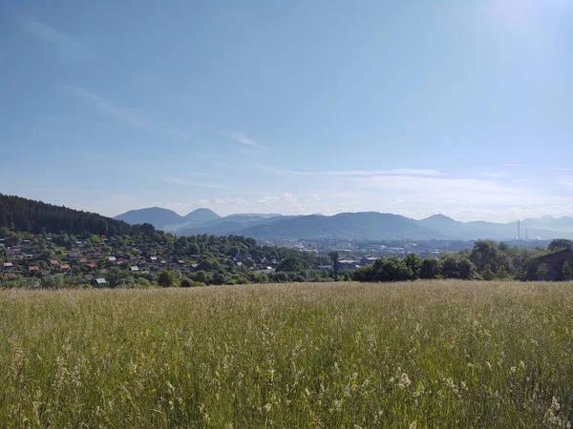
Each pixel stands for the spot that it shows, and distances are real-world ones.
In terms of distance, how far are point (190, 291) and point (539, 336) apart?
35.1 feet

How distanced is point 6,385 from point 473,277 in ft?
160

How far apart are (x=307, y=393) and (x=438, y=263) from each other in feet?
140

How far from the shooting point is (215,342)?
12.0ft

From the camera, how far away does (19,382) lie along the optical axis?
8.90 feet

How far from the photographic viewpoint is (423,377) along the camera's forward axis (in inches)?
110

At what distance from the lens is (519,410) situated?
7.10 feet

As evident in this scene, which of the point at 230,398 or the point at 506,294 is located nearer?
the point at 230,398

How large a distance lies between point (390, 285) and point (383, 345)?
37.0 ft

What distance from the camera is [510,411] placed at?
7.34ft

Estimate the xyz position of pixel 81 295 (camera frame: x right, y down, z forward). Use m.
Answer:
(-5.66, 2.23, 8.88)

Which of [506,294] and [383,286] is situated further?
[383,286]

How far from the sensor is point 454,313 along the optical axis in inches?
217

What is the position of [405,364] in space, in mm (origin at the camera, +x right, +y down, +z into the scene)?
(1121, 1418, 3031)

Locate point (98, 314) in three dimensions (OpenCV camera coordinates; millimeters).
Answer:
(-3398, 1807, 5820)

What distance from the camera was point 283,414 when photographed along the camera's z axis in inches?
84.4

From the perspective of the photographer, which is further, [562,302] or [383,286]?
[383,286]

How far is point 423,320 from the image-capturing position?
4.86 metres

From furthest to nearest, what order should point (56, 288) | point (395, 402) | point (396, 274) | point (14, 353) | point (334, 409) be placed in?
1. point (396, 274)
2. point (56, 288)
3. point (14, 353)
4. point (395, 402)
5. point (334, 409)

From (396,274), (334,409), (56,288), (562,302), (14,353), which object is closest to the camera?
(334,409)

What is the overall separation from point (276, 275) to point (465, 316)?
64344mm

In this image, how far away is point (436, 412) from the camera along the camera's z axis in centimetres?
223

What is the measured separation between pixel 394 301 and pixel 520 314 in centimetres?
238
